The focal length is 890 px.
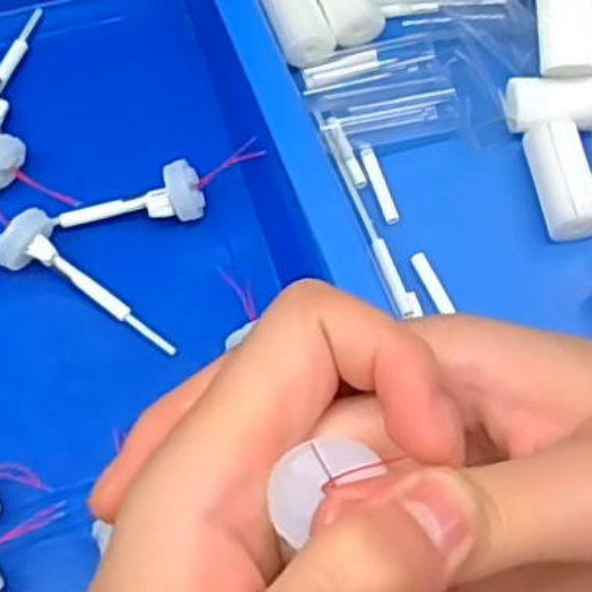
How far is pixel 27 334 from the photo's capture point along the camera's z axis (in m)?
0.300

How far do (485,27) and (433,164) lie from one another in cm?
5.7

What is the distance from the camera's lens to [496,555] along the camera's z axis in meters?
0.149

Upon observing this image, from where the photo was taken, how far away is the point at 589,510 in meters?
0.154

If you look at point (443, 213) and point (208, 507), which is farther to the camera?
point (443, 213)

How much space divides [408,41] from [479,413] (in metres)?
0.195

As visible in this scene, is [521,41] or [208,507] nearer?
[208,507]

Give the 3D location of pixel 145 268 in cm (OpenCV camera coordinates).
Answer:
(-5.0, -1.0, 30.5)

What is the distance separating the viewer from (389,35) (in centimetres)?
33.3

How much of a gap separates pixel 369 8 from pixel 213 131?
0.251 feet

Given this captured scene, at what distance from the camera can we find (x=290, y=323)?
0.165 metres

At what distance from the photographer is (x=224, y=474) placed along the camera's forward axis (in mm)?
154

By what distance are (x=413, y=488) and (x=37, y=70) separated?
260 mm

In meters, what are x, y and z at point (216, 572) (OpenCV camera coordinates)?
(-0.012, 0.044, 0.150)

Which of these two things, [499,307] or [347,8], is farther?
[347,8]

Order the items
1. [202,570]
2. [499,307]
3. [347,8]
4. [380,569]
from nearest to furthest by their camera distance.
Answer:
[380,569], [202,570], [499,307], [347,8]

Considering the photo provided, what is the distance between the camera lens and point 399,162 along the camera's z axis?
0.321 metres

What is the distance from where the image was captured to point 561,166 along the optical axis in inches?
12.06

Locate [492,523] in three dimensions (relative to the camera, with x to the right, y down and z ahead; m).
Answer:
(0.032, 0.037, 0.148)

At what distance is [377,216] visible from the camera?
31.4 centimetres

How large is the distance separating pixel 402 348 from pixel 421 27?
20.4 centimetres

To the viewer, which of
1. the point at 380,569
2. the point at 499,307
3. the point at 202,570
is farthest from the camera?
the point at 499,307

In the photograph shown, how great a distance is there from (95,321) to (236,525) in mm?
158
